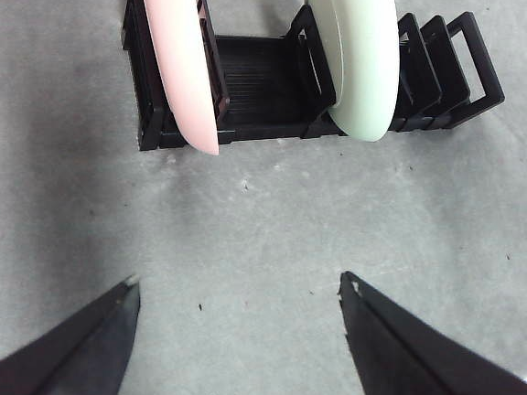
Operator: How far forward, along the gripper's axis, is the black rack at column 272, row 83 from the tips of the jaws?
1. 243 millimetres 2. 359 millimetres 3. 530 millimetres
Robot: 2
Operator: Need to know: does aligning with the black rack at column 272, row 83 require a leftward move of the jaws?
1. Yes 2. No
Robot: 2
